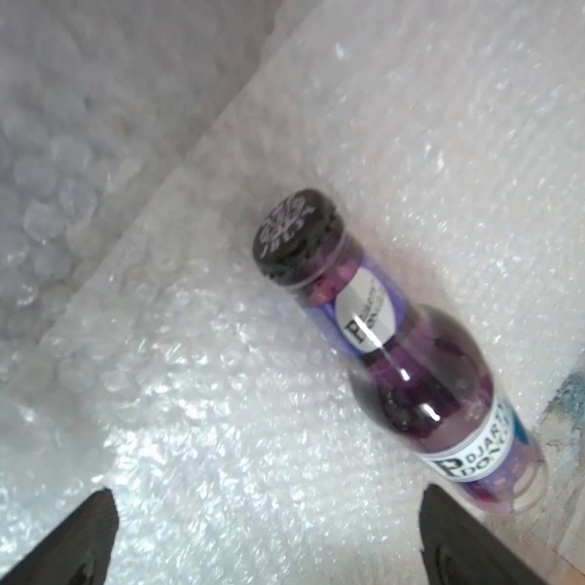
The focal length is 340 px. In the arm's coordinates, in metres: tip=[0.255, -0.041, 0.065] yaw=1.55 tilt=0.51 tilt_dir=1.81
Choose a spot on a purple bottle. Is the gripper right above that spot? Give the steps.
Purple bottle: at (421, 376)
Spot straight below the gripper: (208, 405)
Gap right in the image ≈ 0.067 m
Gap up in the image ≈ 0.015 m
Image right, in the arm's axes = (cos(yaw), sin(yaw)) = (cos(1.55), sin(1.55)) = (0.021, 1.000)
Image up, in the arm's axes = (-sin(yaw), cos(yaw)) = (-1.000, 0.021)
Move = gap right × image right + gap up × image up = 0.067 × (0.021, 1.000) + 0.015 × (-1.000, 0.021) = (-0.014, 0.067) m
New position = tip + move = (0.255, -0.041) + (-0.014, 0.067) = (0.241, 0.026) m
Distance to move = √((-0.014)² + 0.067²) = 0.068 m
Lined up (within 0.02 m)? 0.068 ≥ 0.02, so no
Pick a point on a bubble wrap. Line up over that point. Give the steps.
Bubble wrap: at (481, 127)
Spot straight below the gripper: (208, 405)
Gap right in the image ≈ 0.136 m
Gap up in the image ≈ 0.101 m
Image right, in the arm's axes = (cos(yaw), sin(yaw)) = (cos(1.55), sin(1.55)) = (0.021, 1.000)
Image up, in the arm's axes = (-sin(yaw), cos(yaw)) = (-1.000, 0.021)
Move = gap right × image right + gap up × image up = 0.136 × (0.021, 1.000) + 0.101 × (-1.000, 0.021) = (-0.098, 0.138) m
New position = tip + move = (0.255, -0.041) + (-0.098, 0.138) = (0.157, 0.097) m
Distance to move = √((-0.098)² + 0.138²) = 0.169 m
Lined up before the move (within 0.02 m)? 0.169 ≥ 0.02, so no
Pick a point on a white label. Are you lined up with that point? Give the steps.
White label: at (478, 456)
Spot straight below the gripper: (208, 405)
Gap right in the image ≈ 0.101 m
Gap up in the image ≈ -0.026 m
Image right, in the arm's axes = (cos(yaw), sin(yaw)) = (cos(1.55), sin(1.55)) = (0.021, 1.000)
Image up, in the arm's axes = (-sin(yaw), cos(yaw)) = (-1.000, 0.021)
Move = gap right × image right + gap up × image up = 0.101 × (0.021, 1.000) + (-0.026) × (-1.000, 0.021) = (0.028, 0.100) m
New position = tip + move = (0.255, -0.041) + (0.028, 0.100) = (0.283, 0.059) m
Distance to move = √(0.028² + 0.100²) = 0.104 m
Lined up (within 0.02 m)? 0.104 ≥ 0.02, so no
